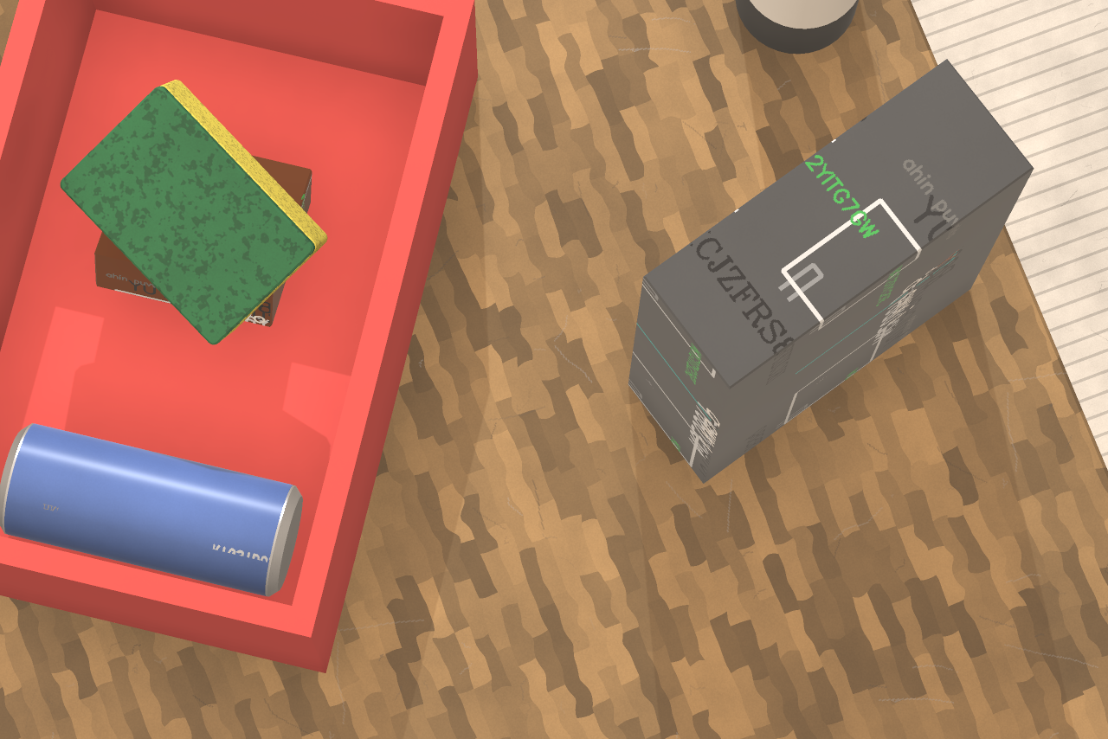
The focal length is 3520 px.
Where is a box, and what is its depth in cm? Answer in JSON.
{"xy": [823, 270], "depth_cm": 147.2}
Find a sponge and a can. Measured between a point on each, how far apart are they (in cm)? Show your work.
Sponge: at (193, 210), depth ≈ 159.3 cm
Can: at (150, 509), depth ≈ 161.0 cm
Offset in the image plane ≈ 13.7 cm
Depth offset = 161.0 − 159.3 = 1.7 cm
Straight-line distance = √(offset in the image plane² + depth offset²) = √(13.7² + 1.7²) = 13.8 cm
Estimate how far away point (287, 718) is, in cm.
164.6
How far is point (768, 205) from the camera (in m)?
1.48
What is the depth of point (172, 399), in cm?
167.5
